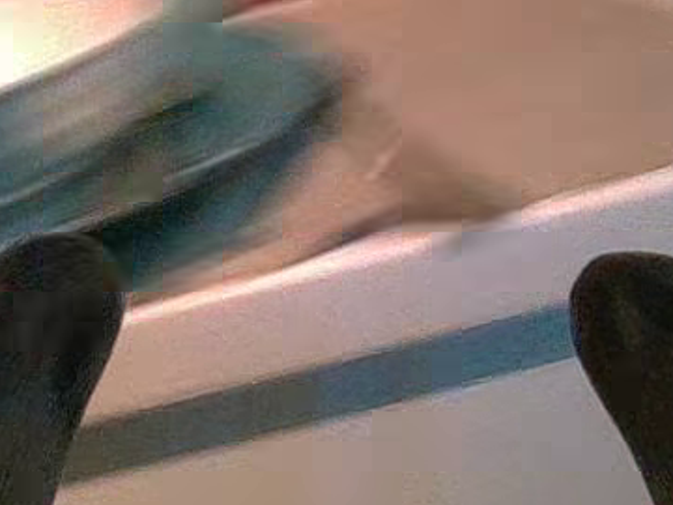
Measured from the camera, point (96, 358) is 0.090 m away.
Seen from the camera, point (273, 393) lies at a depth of 0.225 m.
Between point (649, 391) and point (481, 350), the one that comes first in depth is point (649, 391).
